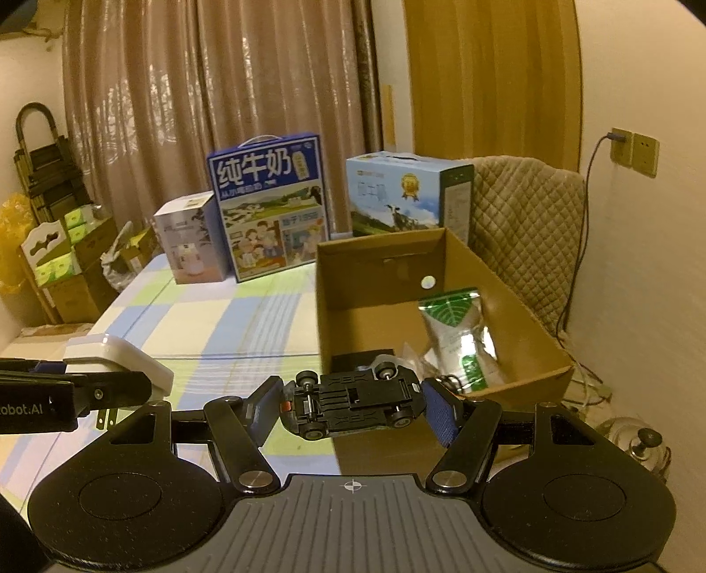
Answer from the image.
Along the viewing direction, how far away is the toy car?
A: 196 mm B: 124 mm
B
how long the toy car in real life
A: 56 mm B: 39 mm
A
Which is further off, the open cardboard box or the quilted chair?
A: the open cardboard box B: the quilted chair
B
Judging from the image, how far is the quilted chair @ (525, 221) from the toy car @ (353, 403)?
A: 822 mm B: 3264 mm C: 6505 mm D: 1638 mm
A
